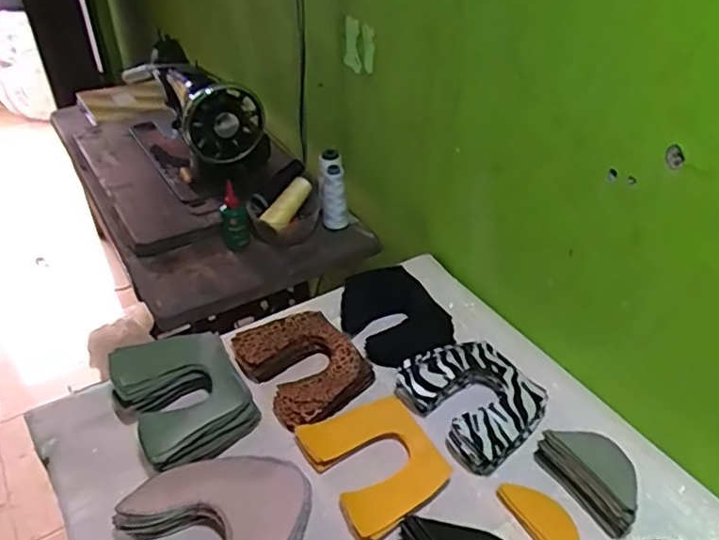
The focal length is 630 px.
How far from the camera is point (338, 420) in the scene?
0.762 m

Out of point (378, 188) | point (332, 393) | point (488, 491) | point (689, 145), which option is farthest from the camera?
point (378, 188)

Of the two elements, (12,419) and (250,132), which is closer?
(250,132)

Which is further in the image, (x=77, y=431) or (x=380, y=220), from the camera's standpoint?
(x=380, y=220)

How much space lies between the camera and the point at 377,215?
1153 mm

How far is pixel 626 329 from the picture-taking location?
721mm

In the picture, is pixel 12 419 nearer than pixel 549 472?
No

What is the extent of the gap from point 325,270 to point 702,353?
603mm

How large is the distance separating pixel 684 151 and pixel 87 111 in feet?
4.721

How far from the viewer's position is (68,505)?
0.697m

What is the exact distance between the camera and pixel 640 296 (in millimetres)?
693

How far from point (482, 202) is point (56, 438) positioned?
0.638 m

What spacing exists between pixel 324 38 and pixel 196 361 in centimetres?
68.9

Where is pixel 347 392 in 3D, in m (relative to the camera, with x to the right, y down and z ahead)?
(-0.015, 0.155, 0.795)

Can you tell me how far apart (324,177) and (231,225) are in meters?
0.178

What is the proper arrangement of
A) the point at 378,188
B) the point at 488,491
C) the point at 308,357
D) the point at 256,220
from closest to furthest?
the point at 488,491 < the point at 308,357 < the point at 256,220 < the point at 378,188

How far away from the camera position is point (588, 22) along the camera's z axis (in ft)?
2.087

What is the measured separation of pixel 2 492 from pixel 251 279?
106.8 cm

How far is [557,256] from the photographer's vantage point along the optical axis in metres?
0.789

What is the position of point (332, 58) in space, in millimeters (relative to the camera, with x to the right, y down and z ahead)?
(-50, -397, 1177)

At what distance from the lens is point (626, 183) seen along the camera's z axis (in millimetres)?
659

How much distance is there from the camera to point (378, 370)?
83.9 cm

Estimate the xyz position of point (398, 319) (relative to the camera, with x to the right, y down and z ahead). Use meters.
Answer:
(0.056, 0.071, 0.902)
